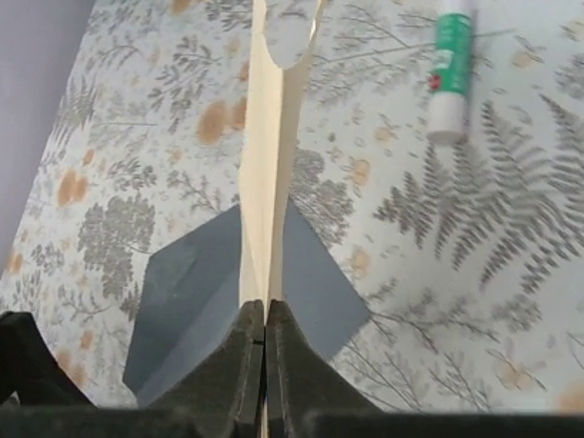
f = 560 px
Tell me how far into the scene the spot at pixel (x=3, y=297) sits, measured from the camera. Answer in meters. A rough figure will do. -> 0.74 meters.
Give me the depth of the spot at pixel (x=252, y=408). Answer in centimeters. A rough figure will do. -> 8 centimeters.
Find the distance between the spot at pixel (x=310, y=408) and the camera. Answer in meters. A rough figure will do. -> 0.08 meters.
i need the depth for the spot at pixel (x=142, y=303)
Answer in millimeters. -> 492 millimeters.
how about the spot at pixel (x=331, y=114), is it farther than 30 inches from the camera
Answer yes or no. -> No.
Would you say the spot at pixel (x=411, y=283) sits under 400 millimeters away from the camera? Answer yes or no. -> Yes.
